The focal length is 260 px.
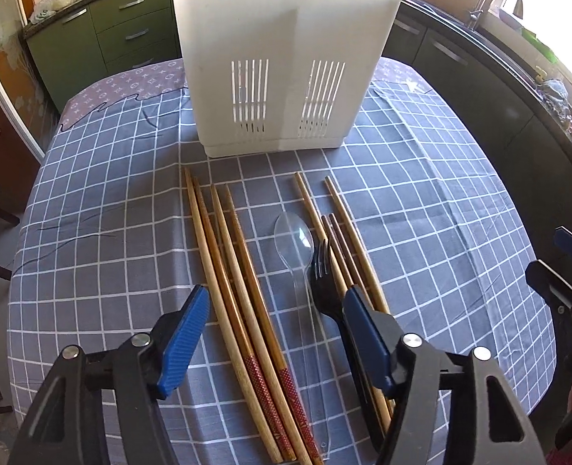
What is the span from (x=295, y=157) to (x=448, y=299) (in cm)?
18.6

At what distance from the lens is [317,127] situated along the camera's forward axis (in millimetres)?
203

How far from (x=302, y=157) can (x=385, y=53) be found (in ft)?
2.621

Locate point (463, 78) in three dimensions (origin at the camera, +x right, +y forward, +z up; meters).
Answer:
(0.528, 0.515, 0.446)

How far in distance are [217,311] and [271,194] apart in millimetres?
101

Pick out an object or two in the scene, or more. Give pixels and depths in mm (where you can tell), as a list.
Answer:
- clear plastic spoon [298, 245]
- black fork [323, 283]: 176 mm
- white slotted utensil holder [285, 62]: 140 mm

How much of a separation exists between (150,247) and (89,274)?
60 millimetres

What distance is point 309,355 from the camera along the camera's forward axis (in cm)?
15.5

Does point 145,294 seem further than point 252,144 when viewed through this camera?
No

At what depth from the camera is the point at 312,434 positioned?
5.13 inches

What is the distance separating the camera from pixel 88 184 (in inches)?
7.54

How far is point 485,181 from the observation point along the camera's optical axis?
25.4 cm

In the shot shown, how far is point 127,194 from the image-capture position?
0.629ft

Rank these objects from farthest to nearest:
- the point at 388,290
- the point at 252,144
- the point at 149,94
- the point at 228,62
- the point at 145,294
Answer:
the point at 149,94 → the point at 252,144 → the point at 388,290 → the point at 145,294 → the point at 228,62

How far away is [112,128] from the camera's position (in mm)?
226

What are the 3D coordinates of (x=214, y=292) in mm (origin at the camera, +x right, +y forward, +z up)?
(-47, 162, -40)

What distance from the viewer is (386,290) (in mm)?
181

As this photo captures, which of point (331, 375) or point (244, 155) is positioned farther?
point (244, 155)
